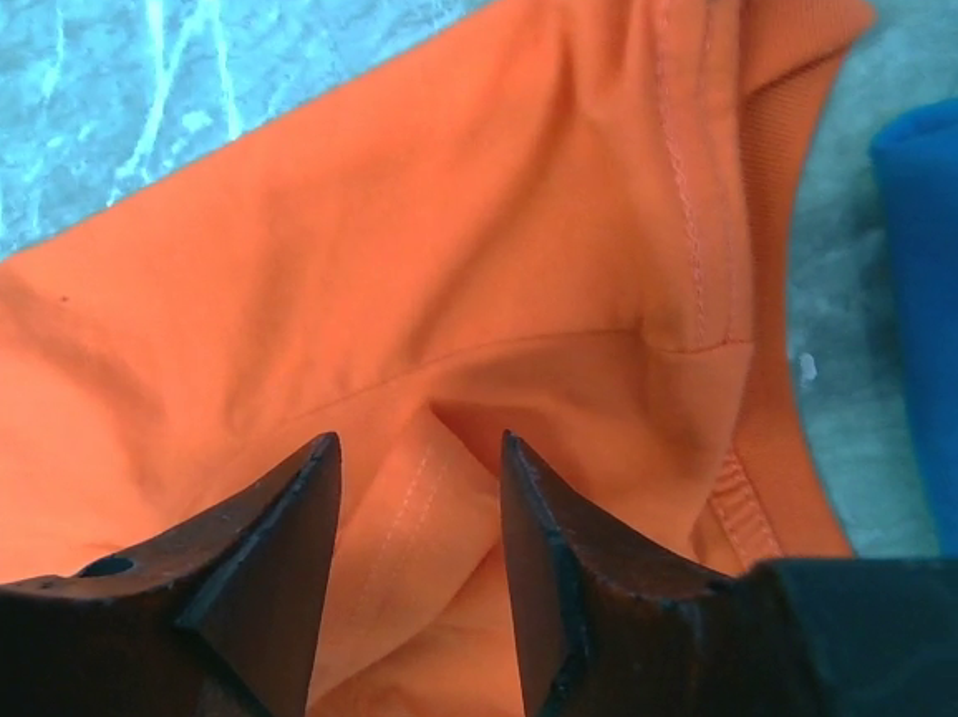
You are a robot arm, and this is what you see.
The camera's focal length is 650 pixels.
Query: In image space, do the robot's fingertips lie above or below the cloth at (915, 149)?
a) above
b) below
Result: b) below
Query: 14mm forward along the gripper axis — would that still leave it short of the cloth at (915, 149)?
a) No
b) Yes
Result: b) Yes
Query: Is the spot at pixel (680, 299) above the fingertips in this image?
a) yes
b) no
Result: a) yes
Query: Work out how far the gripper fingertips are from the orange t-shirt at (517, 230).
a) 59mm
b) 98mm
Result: a) 59mm
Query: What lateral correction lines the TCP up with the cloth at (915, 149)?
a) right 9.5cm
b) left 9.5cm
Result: a) right 9.5cm
